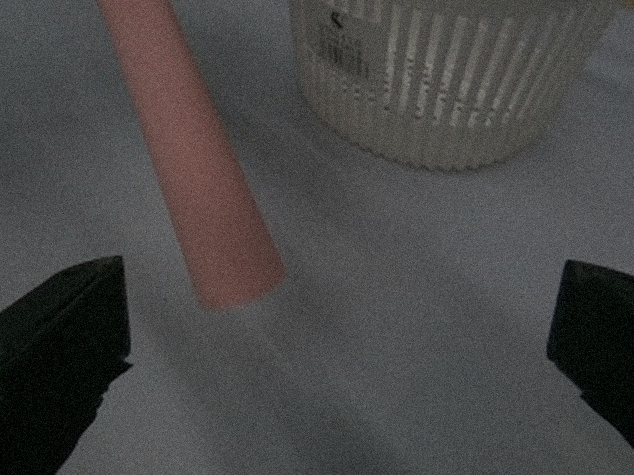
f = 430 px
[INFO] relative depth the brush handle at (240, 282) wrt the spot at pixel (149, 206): -3.5 inches
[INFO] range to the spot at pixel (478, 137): 7.9 inches
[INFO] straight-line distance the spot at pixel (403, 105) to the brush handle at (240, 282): 4.6 inches
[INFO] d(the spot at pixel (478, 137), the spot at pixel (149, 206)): 6.4 inches
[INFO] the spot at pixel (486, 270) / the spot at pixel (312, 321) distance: 3.1 inches
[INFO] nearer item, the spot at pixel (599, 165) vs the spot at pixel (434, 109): the spot at pixel (434, 109)
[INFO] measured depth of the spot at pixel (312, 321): 7.0 inches
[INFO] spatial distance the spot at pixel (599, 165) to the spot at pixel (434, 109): 3.9 inches
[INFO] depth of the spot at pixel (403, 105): 7.7 inches
